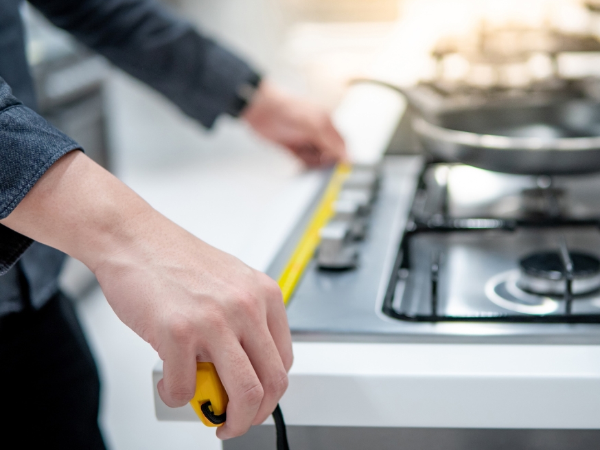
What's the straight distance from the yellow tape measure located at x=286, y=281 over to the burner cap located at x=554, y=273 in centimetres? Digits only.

22.2

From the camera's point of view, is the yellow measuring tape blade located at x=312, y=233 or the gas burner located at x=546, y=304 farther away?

yellow measuring tape blade

